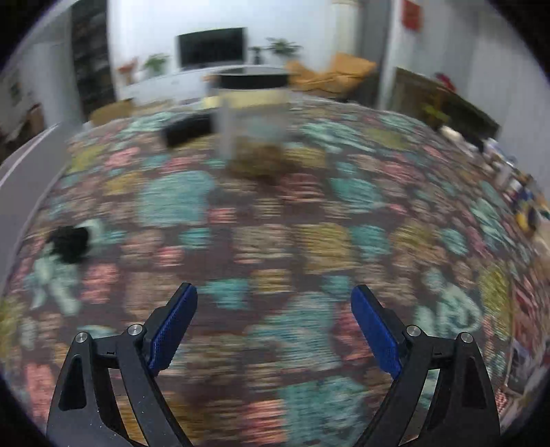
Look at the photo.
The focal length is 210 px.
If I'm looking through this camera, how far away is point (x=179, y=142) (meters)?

Close to 0.291 meters.

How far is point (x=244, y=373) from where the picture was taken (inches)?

Maybe 4.3 inches.

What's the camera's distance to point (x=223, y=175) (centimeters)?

The camera is 24.1 centimeters from point (x=223, y=175).

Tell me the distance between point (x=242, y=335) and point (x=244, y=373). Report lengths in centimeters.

Just about 2.7 centimeters.

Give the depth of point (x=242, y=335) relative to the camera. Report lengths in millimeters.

Maybe 127 millimeters.

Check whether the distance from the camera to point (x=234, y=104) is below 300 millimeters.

yes

